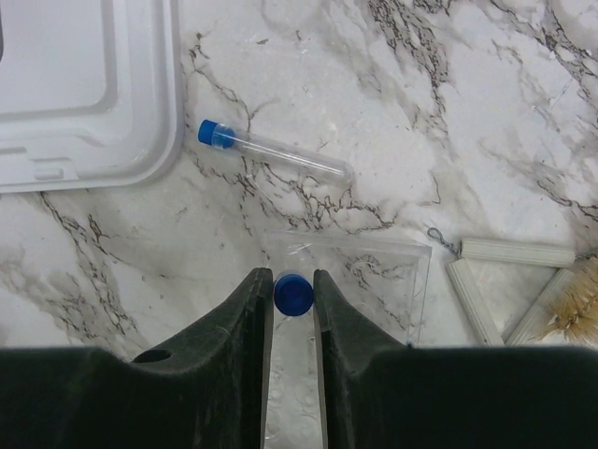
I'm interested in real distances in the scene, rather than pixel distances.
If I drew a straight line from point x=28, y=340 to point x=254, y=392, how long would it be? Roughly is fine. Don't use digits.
Eight inches.
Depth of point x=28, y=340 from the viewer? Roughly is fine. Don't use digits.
Ten inches.
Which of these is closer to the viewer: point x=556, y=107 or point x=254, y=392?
Point x=254, y=392.
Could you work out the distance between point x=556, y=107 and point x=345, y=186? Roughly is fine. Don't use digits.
Five inches.
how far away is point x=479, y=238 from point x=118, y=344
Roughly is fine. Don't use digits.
Eight inches.
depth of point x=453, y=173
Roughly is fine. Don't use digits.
Eight inches.
